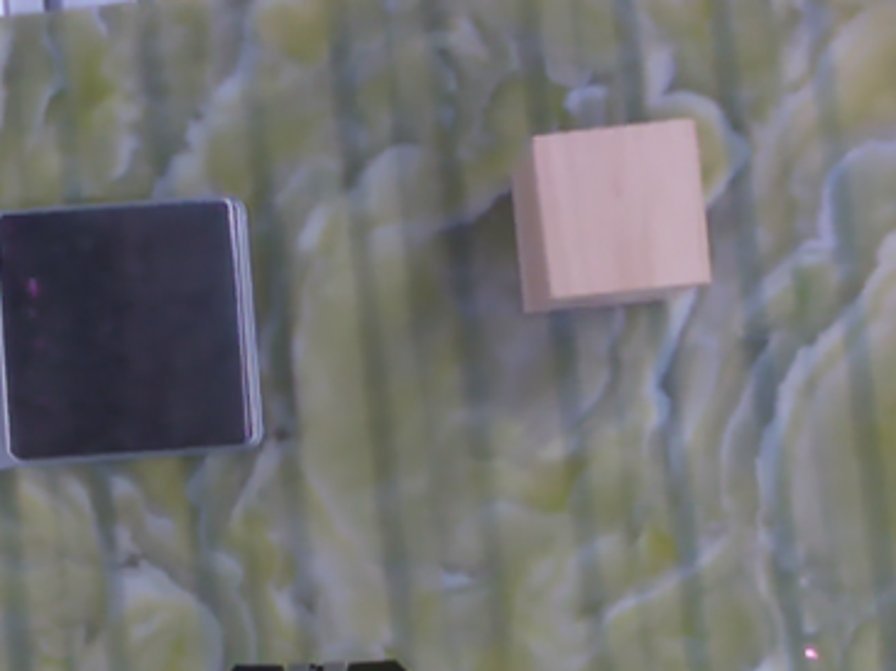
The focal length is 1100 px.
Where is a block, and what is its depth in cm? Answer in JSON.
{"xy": [605, 184], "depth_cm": 40.6}
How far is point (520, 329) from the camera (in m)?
0.464
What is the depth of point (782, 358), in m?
0.462
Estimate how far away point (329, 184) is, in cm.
46.6
